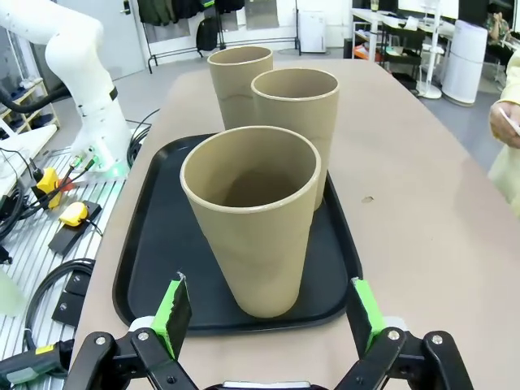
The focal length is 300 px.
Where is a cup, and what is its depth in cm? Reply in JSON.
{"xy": [249, 178], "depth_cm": 23.3}
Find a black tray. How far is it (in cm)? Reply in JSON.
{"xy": [165, 244], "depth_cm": 33.9}
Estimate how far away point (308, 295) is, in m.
0.28
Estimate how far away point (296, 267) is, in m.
0.22
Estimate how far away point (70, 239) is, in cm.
53.7
